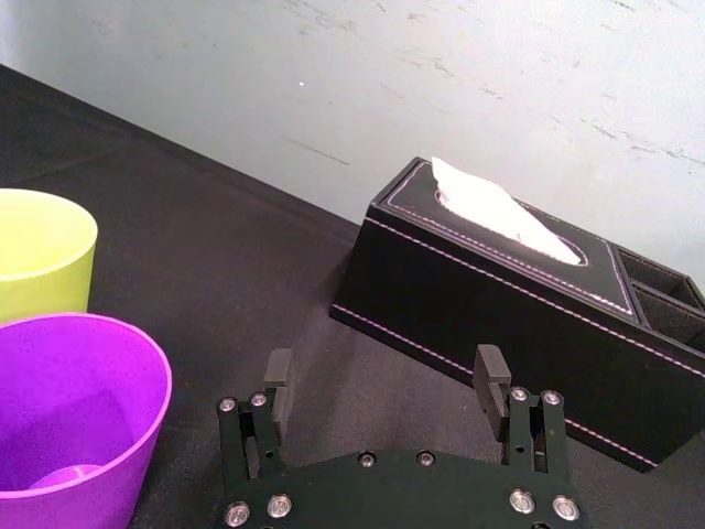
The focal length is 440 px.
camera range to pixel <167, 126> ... 0.77 metres
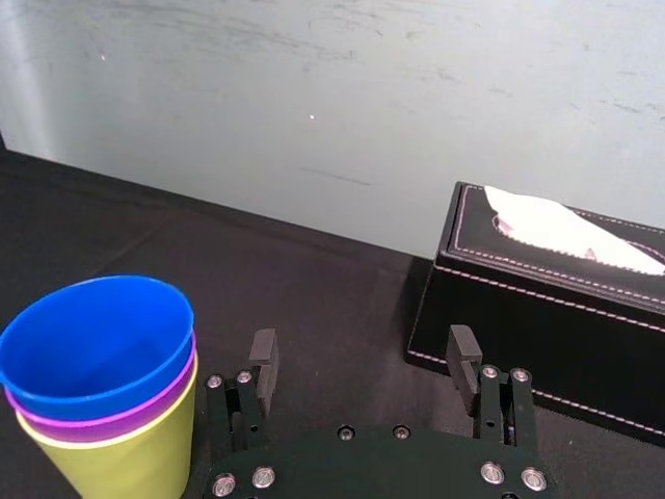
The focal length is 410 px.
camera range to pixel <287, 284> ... 0.35 metres
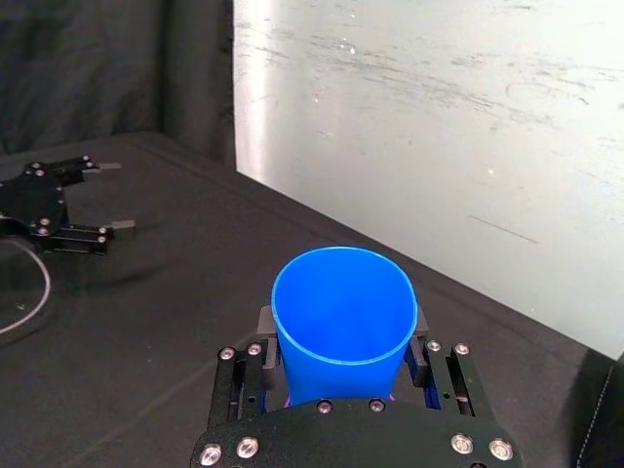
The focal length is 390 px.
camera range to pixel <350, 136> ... 0.80 metres
